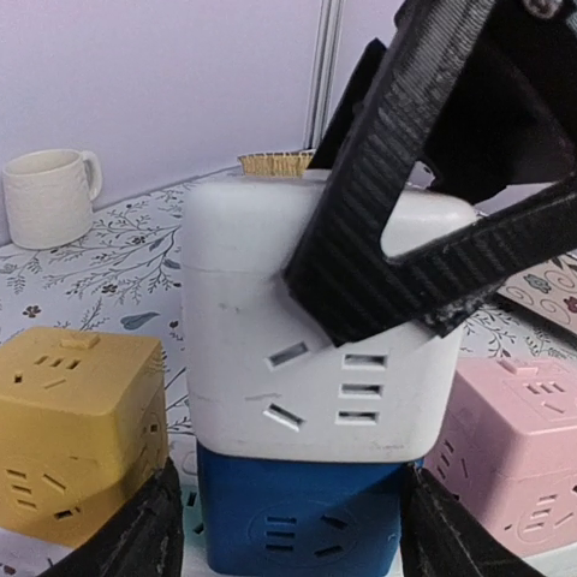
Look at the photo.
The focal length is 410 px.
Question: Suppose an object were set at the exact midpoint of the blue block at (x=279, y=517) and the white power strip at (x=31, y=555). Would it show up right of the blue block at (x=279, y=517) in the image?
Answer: No

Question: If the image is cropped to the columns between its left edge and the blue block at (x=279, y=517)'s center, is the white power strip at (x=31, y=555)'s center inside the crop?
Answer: Yes

